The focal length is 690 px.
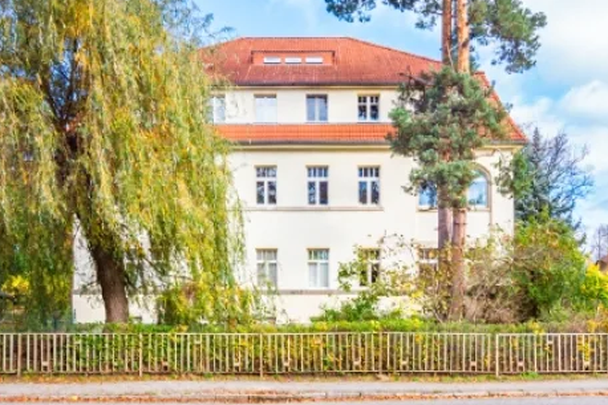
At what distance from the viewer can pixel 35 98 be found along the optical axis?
1412 cm

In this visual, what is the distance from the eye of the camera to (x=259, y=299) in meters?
16.3

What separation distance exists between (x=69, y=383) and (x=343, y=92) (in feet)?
58.9

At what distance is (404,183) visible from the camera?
2774 centimetres

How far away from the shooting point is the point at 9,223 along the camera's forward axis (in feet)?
45.5

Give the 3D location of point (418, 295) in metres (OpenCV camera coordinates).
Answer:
(3.10, 2.50, 18.81)

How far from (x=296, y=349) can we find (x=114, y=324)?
4083mm

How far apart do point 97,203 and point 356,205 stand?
49.1 feet

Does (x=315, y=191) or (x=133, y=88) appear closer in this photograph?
(x=133, y=88)

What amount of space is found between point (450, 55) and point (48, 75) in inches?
439

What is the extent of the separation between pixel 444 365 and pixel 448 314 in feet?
10.2

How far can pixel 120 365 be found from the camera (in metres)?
15.1

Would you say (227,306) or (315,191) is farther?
(315,191)

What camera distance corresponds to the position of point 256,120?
95.3 feet

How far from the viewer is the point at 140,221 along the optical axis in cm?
1446

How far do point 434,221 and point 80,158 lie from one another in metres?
16.9

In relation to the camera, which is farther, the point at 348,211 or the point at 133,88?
the point at 348,211

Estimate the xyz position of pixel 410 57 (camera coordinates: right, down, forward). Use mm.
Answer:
(4932, -6722, 31631)

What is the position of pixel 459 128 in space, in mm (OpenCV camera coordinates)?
(4285, -2062, 18927)

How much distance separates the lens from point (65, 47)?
1450cm

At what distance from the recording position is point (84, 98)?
49.0 ft
